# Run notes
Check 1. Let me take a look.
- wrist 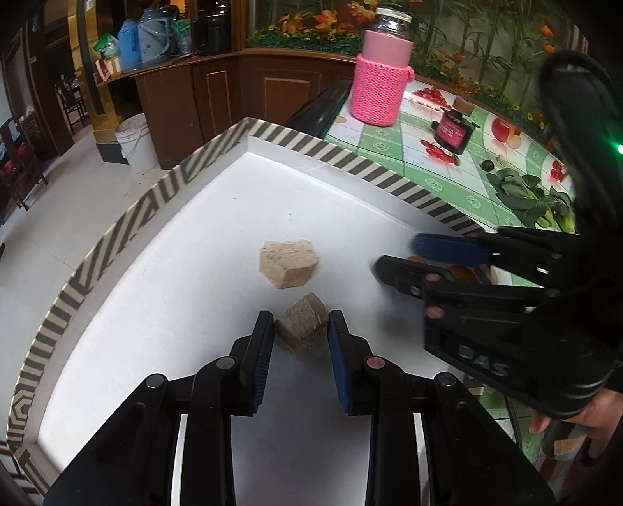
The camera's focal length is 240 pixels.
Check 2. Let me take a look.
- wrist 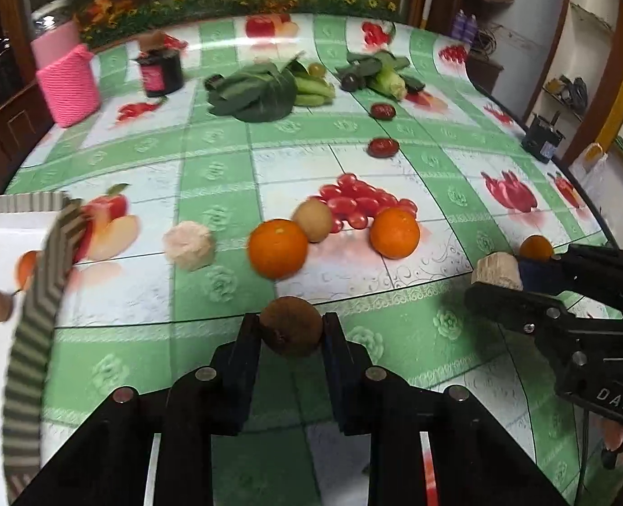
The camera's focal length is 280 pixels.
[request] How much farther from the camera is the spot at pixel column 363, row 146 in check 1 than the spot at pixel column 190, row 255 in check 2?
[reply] 12.6 cm
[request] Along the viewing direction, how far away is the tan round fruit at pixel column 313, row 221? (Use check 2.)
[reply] ~15.6 cm
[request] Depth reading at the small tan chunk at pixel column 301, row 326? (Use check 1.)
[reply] ~10.9 cm
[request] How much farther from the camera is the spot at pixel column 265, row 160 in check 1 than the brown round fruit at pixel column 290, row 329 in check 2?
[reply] 9.4 cm
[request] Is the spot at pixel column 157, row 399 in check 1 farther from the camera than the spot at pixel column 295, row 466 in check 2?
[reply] no
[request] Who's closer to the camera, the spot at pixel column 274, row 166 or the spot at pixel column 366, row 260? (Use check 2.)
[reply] the spot at pixel column 366, row 260
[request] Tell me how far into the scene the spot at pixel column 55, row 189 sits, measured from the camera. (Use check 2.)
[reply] ~17.3 cm
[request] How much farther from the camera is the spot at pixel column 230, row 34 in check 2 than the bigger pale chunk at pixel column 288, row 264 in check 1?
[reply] 21.3 cm
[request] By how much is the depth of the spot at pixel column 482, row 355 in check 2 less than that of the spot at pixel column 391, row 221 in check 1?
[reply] 4.5 cm
